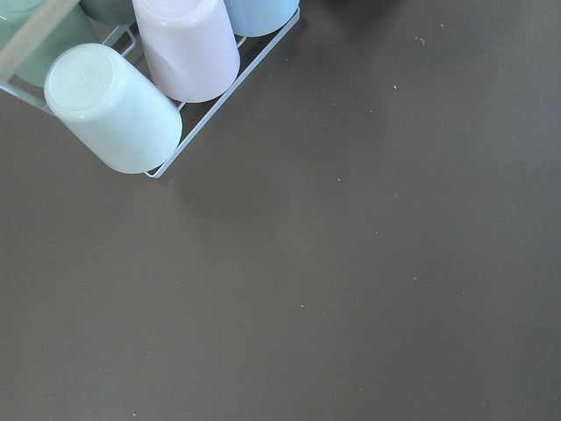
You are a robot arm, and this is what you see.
Measured from the camera, the closer of the surface at (58, 49) and the surface at (419, 387) is the surface at (58, 49).
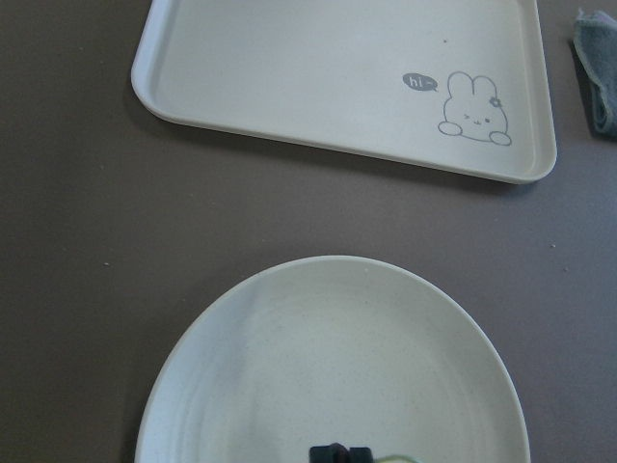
Measured from the camera, the closer of the surface at (343, 174) and the plate at pixel (337, 357) is the plate at pixel (337, 357).
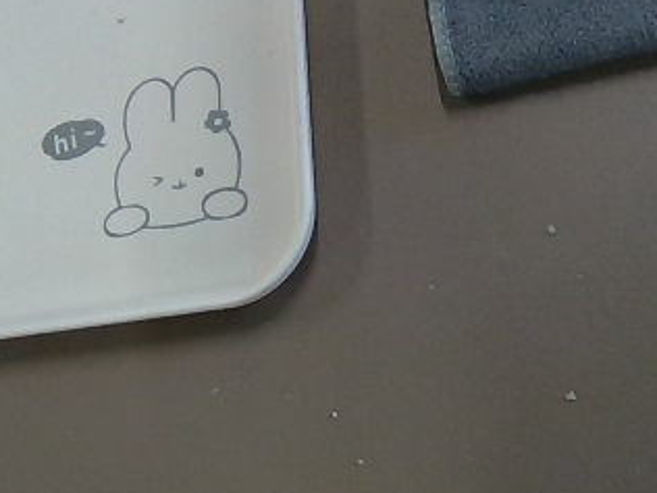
Measured from the camera, the closer of the surface at (479, 354) and the surface at (9, 429) is the surface at (479, 354).
